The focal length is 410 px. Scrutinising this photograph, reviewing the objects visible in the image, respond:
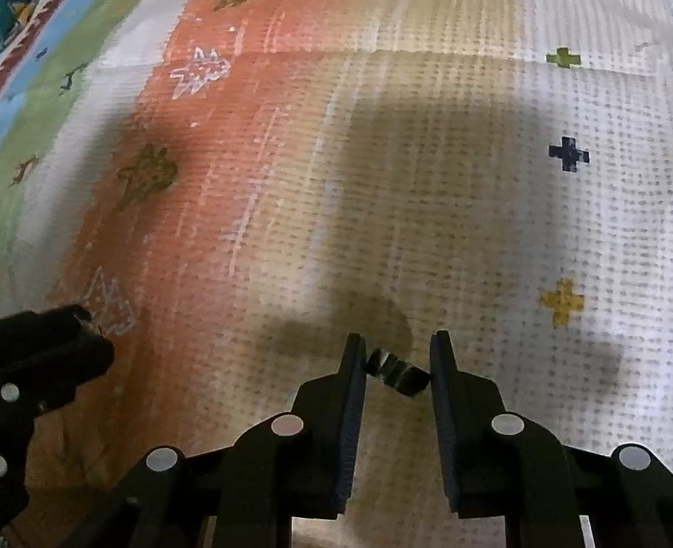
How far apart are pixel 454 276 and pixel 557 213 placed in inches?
1.75

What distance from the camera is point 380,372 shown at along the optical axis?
122mm

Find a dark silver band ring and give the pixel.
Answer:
(398, 371)

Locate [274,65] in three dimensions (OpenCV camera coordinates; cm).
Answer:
(-3.5, -10.4, 19.0)

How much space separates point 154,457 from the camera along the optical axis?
7.2 cm

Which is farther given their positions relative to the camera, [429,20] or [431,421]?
[429,20]

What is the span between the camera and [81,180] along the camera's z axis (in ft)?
0.68

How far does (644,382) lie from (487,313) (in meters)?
0.06

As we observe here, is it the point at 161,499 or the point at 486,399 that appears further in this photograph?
the point at 486,399

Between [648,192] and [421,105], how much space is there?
0.10 meters

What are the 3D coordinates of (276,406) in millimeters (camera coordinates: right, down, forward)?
(-22, 46, 140)

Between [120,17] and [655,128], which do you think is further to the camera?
[120,17]

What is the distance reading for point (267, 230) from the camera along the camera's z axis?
16.1 cm

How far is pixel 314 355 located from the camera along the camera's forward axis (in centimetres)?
14.2

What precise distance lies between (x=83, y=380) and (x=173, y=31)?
221 millimetres

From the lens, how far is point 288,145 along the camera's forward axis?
171 millimetres

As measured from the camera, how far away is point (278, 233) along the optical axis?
0.16 meters

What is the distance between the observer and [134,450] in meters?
0.15
